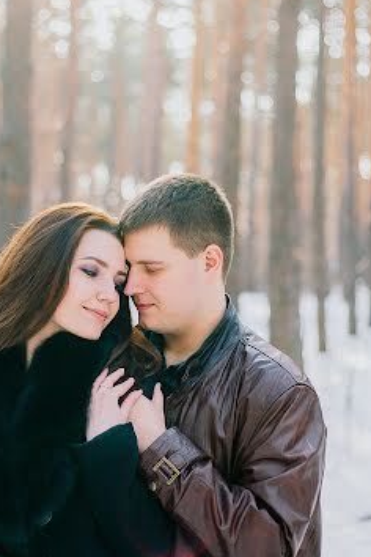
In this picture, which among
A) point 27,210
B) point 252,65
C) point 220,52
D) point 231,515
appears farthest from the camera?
point 252,65

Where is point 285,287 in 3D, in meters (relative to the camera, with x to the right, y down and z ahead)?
(1.32, 0.11, 12.10)

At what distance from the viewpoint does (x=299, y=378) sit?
7.98ft

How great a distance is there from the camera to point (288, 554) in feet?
7.42

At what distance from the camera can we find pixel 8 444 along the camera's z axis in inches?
94.7

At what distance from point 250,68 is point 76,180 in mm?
16783

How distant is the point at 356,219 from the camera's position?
20.8m

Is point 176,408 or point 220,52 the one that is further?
point 220,52

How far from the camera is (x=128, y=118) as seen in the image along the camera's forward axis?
39.4 metres

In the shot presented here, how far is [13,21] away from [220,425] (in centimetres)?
895

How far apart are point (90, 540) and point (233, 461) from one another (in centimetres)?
43

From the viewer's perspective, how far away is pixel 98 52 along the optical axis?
3646 cm

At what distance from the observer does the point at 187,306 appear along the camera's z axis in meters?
2.64

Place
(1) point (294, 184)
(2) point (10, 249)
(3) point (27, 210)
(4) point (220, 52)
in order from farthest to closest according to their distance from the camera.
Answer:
(4) point (220, 52), (1) point (294, 184), (3) point (27, 210), (2) point (10, 249)

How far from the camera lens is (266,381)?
2.41 meters

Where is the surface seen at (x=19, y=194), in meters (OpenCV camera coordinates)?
(-1.84, -0.93, 10.05)

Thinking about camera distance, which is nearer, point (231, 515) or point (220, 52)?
point (231, 515)

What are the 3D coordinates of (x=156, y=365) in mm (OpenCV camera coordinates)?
(-84, 253, 2639)

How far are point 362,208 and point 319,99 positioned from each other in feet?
50.8

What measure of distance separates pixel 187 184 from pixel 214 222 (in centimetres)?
14

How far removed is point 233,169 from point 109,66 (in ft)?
83.4

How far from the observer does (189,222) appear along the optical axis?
2625 millimetres

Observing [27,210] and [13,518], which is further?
[27,210]
